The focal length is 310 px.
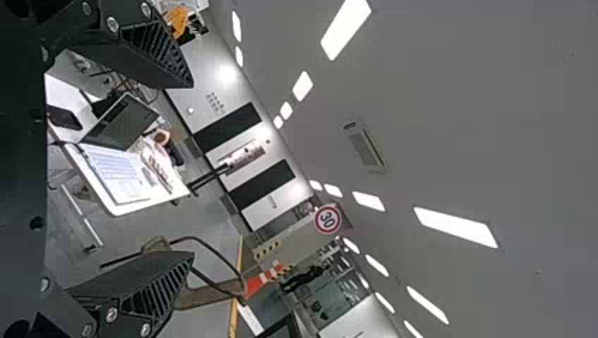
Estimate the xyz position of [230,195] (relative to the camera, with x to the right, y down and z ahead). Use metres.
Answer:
(-2.363, 0.890, 9.896)

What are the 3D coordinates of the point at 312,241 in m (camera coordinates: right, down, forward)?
(0.228, 1.970, 8.145)

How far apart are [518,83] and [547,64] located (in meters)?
0.224

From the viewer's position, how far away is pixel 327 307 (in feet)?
33.776

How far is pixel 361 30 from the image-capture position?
2964 mm

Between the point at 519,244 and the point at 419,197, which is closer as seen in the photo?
the point at 519,244

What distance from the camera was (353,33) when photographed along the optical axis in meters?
2.945

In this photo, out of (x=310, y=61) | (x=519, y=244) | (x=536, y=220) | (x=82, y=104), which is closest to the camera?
(x=82, y=104)

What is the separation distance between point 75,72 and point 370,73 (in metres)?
3.344

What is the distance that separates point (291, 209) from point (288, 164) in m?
1.544

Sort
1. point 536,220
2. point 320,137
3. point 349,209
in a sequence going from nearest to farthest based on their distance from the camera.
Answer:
point 536,220
point 320,137
point 349,209

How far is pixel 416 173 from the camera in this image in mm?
3542

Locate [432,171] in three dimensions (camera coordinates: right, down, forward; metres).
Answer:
(1.345, 0.037, 3.201)

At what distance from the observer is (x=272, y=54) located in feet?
20.125

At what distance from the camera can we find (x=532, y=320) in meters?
3.041

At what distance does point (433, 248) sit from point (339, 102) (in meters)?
2.462

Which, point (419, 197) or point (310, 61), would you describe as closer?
point (419, 197)

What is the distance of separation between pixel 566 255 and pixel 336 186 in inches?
211.86

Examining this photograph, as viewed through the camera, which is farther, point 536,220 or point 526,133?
point 536,220

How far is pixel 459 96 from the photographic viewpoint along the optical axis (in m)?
2.289

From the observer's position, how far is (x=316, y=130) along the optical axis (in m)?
6.311

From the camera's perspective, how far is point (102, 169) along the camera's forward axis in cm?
104.8

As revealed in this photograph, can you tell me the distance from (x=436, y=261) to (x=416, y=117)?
2479mm
